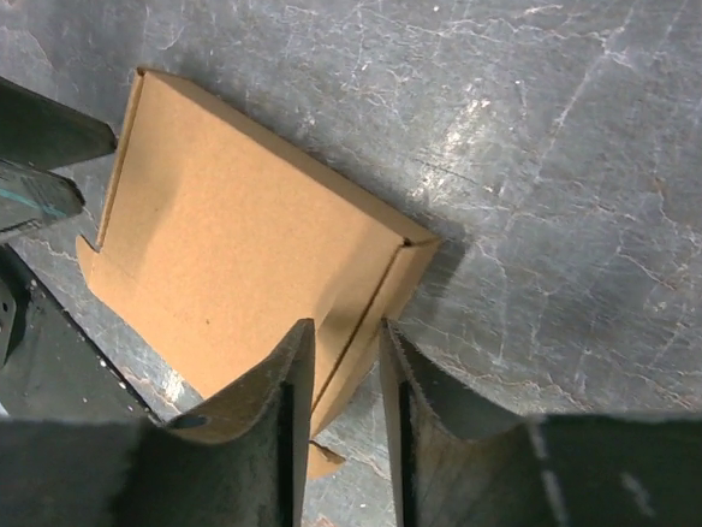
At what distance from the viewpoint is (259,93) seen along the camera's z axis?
0.612 ft

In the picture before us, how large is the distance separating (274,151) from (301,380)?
84mm

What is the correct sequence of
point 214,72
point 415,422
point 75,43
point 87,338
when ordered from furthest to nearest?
1. point 87,338
2. point 75,43
3. point 214,72
4. point 415,422

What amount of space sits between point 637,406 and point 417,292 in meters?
0.075

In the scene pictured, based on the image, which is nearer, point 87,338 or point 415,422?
point 415,422

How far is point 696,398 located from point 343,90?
0.480 ft

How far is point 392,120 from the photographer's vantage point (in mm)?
161

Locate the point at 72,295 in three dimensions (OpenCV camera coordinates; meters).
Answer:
(-0.165, 0.019, 0.276)

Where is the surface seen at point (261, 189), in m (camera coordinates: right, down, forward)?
(-0.031, -0.025, 0.161)

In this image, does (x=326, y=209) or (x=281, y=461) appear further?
(x=326, y=209)

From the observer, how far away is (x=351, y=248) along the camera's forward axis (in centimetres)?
14.6

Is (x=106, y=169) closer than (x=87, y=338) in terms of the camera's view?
Yes

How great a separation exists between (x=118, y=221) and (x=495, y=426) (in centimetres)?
18.3

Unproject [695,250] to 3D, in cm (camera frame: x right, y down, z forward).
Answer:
(9.2, -0.3, 12.5)

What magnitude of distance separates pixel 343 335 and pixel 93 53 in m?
0.194

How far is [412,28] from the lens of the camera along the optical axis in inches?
6.01

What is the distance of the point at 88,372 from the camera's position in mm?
278

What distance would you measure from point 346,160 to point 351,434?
0.109 m

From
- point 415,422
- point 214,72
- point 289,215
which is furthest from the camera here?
point 214,72

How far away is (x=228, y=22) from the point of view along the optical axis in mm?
188

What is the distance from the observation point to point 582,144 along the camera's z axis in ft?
0.440

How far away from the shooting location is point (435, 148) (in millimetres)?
155

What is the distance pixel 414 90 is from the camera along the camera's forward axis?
156 mm
